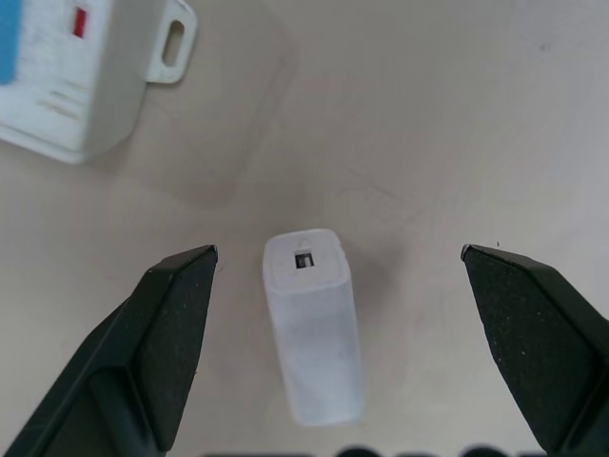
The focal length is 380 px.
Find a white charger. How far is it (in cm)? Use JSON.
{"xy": [312, 327], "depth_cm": 10.1}
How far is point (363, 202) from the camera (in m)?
0.12
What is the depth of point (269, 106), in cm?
10.3
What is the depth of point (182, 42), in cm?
9.3
